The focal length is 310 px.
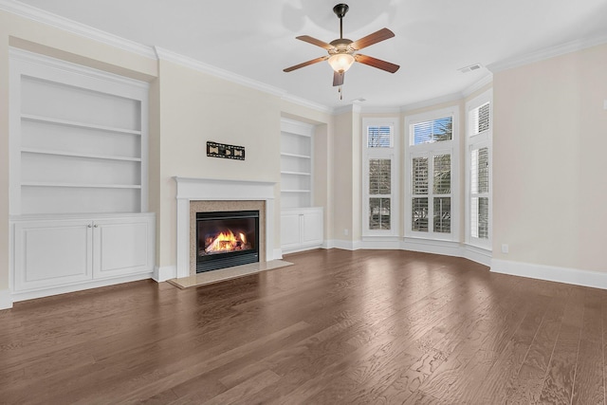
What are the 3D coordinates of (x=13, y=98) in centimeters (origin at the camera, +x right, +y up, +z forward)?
(-310, 111, 330)

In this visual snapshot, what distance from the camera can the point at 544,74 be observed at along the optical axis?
13.4 ft

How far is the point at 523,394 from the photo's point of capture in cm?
168

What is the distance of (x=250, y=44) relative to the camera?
152 inches

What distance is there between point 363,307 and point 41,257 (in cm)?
342

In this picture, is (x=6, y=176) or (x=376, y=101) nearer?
(x=6, y=176)

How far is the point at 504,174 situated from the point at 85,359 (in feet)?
16.9

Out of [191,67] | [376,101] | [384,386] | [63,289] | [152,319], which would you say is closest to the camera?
[384,386]

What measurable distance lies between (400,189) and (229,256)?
384cm

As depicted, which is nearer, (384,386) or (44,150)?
(384,386)

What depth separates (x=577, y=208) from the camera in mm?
3818

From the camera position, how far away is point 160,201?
405cm

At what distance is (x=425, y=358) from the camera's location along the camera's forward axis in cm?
205

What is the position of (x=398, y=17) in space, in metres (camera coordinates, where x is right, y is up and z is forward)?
(1.01, 1.96, 3.27)

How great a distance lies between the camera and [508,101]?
439 centimetres

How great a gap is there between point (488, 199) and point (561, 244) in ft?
4.11

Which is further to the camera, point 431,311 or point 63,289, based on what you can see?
point 63,289

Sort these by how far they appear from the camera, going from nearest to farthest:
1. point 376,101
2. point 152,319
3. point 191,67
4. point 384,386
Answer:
point 384,386, point 152,319, point 191,67, point 376,101

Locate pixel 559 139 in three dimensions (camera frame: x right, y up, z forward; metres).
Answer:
(3.27, 0.80, 3.95)

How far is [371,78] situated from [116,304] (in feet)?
15.2

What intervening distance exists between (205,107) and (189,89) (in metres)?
0.31

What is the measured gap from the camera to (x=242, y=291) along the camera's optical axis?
11.8 feet

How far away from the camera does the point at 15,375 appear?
6.15ft
